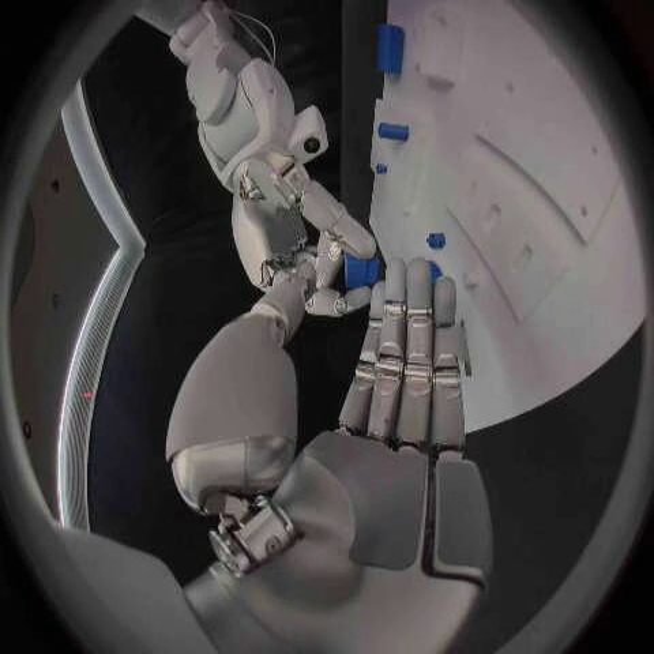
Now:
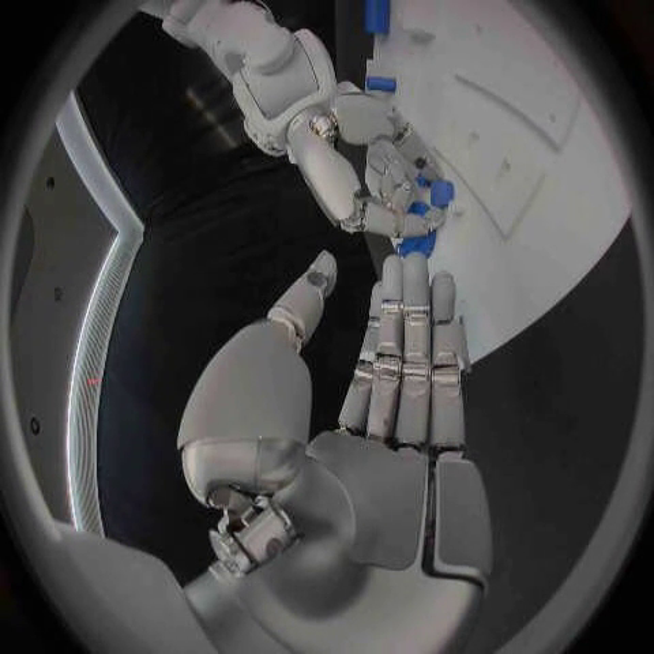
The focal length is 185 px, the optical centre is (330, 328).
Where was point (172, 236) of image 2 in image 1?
[172, 257]
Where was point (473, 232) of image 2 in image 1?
[485, 308]
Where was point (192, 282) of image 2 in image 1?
[191, 308]
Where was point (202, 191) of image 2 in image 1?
[204, 214]
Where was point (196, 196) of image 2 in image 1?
[198, 219]
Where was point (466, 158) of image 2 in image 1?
[484, 231]
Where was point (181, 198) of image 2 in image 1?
[183, 219]
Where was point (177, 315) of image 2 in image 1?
[174, 340]
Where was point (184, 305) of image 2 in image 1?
[182, 331]
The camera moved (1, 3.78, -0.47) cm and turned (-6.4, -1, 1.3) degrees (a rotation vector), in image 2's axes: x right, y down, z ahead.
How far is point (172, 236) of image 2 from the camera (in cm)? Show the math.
Same point in image 1: (172, 257)
Lens distortion: too large to triangulate
Estimated depth ≈ 95.5 cm
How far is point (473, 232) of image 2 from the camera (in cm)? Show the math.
Same point in image 1: (485, 308)
Lens distortion: too large to triangulate
Estimated depth ≈ 12.8 cm
